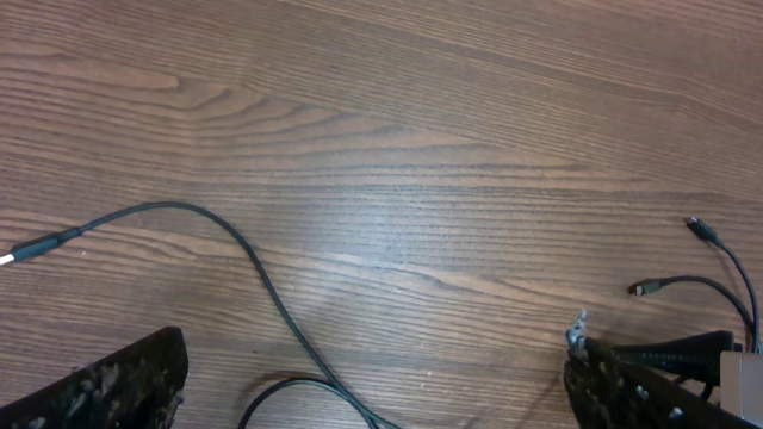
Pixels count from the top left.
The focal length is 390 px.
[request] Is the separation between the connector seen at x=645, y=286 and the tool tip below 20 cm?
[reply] No
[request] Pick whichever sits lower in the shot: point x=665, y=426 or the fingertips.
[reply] Point x=665, y=426
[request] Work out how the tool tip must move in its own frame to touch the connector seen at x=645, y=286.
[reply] 24.9 cm to the right / 14.9 cm down / 22.7 cm forward
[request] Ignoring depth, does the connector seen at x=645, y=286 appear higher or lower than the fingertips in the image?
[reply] Higher
